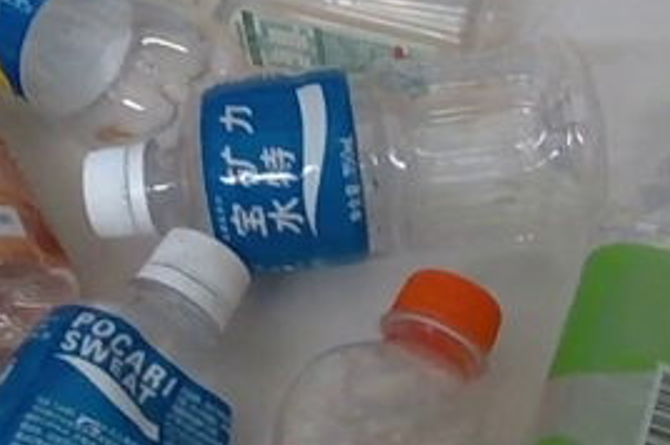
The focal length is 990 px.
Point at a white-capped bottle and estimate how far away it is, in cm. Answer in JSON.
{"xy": [323, 166], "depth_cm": 28.8}
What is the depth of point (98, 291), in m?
0.345
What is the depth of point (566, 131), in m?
0.281
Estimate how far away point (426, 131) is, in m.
0.287
